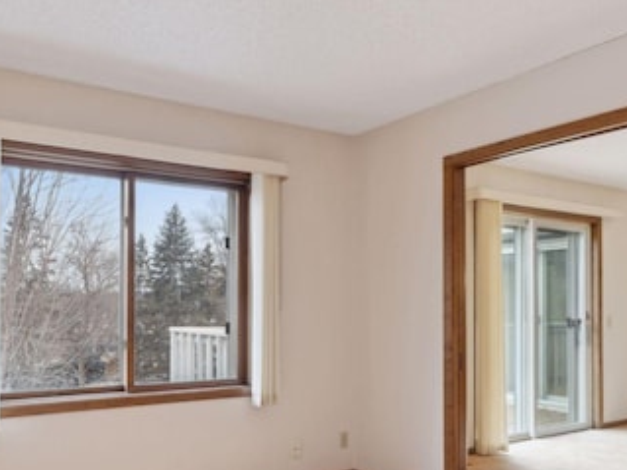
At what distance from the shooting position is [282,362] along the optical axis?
4.03 metres

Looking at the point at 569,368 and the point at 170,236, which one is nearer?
the point at 170,236

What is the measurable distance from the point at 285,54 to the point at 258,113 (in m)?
0.88

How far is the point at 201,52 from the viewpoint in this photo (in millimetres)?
3063

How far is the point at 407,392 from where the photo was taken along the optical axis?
13.3ft

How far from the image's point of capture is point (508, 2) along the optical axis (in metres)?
2.80

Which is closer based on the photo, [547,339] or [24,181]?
[24,181]

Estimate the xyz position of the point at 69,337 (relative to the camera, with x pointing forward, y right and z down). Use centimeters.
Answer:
(323, -139, 58)

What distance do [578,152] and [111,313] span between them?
392 cm

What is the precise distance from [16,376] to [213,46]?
6.58 feet

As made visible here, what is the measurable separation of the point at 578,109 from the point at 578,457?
322cm

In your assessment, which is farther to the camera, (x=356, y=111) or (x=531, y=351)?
(x=531, y=351)

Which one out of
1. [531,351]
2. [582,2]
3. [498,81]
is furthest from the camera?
[531,351]

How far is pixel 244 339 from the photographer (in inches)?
156

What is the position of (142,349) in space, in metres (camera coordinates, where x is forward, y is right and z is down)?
(3.48, -1.04, 0.69)

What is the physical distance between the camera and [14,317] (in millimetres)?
3042

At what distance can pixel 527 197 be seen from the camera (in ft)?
19.1

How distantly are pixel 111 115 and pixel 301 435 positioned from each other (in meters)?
2.42

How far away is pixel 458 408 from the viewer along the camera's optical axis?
3775mm

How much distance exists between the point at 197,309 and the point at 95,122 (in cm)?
129

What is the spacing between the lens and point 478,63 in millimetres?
3437

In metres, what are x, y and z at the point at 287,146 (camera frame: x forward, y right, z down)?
(4.24, -0.20, -0.59)

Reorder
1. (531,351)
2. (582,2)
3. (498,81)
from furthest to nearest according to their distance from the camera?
(531,351)
(498,81)
(582,2)
